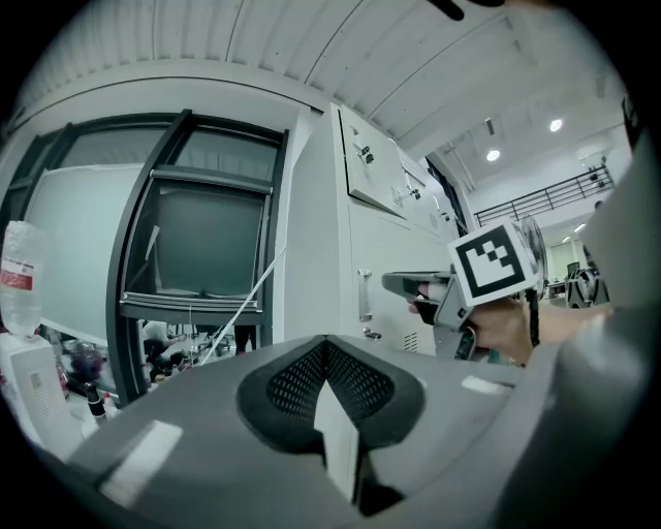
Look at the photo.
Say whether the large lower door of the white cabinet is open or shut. The large lower door of the cabinet is shut.
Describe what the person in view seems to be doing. The person seems to be holding a hand-held gripper device with a square black-and-white marker on it, near a white metal cabinet.
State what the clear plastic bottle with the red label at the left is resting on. on a white appliance-like box
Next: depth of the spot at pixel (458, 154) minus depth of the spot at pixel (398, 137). The front-to-back separation from the spot at pixel (398, 137) back to the spot at pixel (458, 154) is 1.785 meters.
